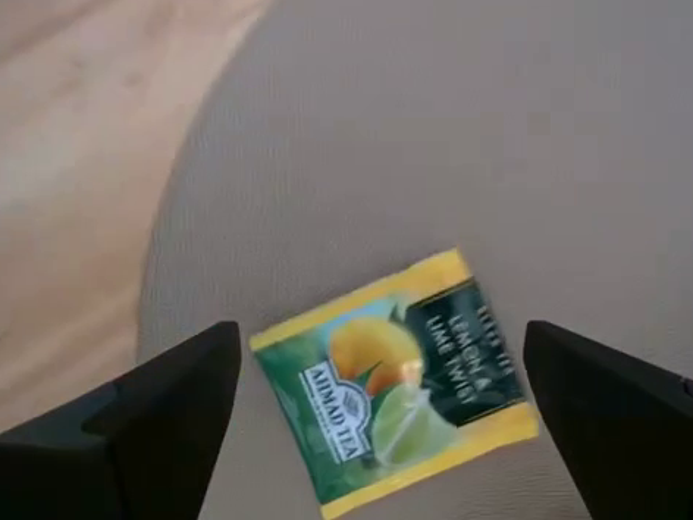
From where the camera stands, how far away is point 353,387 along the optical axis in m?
0.154

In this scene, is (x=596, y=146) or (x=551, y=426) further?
(x=596, y=146)

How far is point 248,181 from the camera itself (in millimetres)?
160

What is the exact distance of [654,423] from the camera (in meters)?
0.068

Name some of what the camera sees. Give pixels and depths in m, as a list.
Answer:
- yellow-green sachet [391,382]: 0.154 m
- grey round mat [574,128]: 0.163 m

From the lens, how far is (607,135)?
0.163 meters

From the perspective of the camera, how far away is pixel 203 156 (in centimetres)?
16.0

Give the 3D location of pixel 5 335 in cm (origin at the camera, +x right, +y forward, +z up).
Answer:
(-11.5, 15.8, -2.6)

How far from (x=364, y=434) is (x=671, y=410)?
104 millimetres

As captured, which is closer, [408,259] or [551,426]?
[551,426]

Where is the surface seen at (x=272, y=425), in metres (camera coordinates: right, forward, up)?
(-0.025, 0.158, -0.055)

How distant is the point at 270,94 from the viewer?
0.161 m

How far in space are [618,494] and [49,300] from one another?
0.168m

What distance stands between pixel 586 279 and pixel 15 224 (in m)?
0.195

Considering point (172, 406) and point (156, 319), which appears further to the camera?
point (156, 319)

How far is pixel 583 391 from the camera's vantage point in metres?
0.084

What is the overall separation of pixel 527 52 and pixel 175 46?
0.121 metres

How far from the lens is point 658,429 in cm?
6.8
